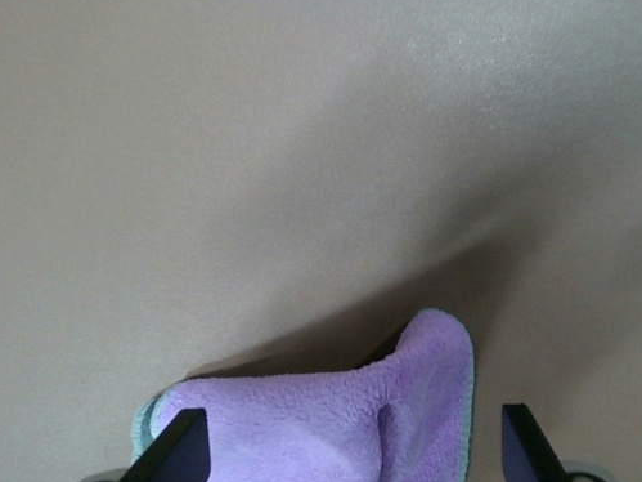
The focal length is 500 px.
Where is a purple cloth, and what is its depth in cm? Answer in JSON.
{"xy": [319, 454], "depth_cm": 20.9}
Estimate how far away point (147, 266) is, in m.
0.227
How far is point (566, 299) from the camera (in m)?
0.201
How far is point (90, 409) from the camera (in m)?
0.253
